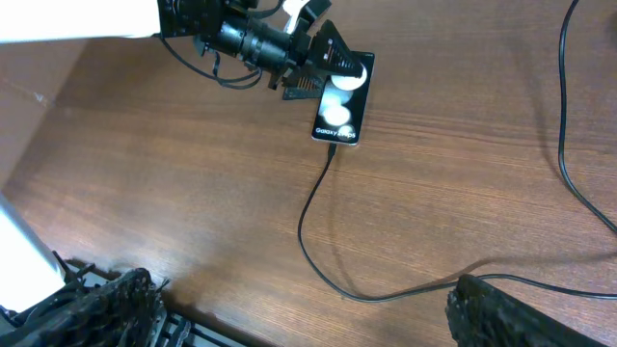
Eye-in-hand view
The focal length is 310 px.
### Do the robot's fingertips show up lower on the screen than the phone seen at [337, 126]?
Yes.

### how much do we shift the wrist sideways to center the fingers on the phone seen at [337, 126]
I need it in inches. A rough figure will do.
Right: 2 inches.

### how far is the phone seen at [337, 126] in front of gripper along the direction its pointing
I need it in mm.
Approximately 392 millimetres.

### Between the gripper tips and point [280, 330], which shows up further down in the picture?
Point [280, 330].

